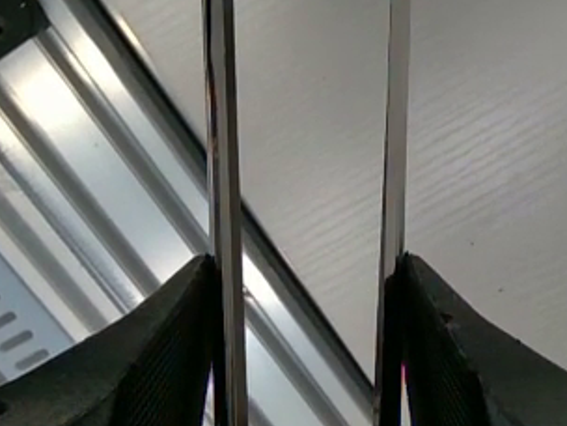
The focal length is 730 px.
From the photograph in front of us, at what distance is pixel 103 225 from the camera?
303mm

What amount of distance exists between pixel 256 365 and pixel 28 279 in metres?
0.10

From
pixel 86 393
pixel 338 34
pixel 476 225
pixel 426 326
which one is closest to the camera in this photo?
pixel 86 393

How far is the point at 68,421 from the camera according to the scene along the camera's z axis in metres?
0.07

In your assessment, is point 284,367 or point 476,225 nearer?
point 476,225

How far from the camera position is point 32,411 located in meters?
0.07

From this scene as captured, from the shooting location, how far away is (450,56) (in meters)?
0.26

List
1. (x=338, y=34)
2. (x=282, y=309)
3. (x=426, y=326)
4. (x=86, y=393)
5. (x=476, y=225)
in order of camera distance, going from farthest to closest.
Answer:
(x=282, y=309) → (x=476, y=225) → (x=338, y=34) → (x=426, y=326) → (x=86, y=393)

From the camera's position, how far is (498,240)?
291mm

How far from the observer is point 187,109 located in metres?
0.28

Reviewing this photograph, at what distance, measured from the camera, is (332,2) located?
0.26 meters

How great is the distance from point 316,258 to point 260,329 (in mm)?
43

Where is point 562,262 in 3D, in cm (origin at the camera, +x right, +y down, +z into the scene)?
(11.4, 2.0, 29.3)

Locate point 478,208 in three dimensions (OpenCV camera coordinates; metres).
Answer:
(0.077, -0.002, 0.286)

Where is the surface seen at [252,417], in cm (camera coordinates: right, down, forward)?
(-1.4, 9.3, 34.1)

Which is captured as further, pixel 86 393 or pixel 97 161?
pixel 97 161

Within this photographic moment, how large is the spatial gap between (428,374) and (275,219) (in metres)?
0.20

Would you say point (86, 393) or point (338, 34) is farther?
point (338, 34)

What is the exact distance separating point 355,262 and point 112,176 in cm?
10.3

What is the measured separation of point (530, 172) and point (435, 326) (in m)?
0.19

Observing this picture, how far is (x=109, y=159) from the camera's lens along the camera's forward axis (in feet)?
0.95

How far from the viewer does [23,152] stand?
0.952 ft

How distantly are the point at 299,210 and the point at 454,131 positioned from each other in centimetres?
6.8
